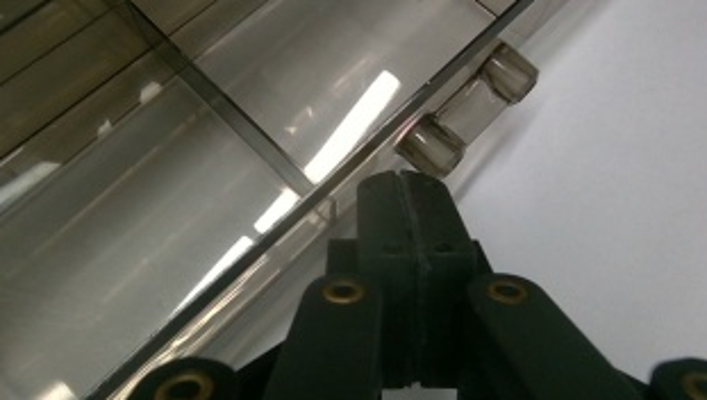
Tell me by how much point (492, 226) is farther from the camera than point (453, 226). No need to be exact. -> Point (492, 226) sits 0.05 m further back.
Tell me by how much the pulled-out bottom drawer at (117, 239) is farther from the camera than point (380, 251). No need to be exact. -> The pulled-out bottom drawer at (117, 239) sits 0.05 m further back.
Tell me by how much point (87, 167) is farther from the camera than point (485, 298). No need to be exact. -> Point (87, 167) sits 0.05 m further back.
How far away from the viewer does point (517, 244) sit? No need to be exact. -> It's about 0.12 m away.
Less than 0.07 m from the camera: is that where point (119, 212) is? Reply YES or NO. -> NO
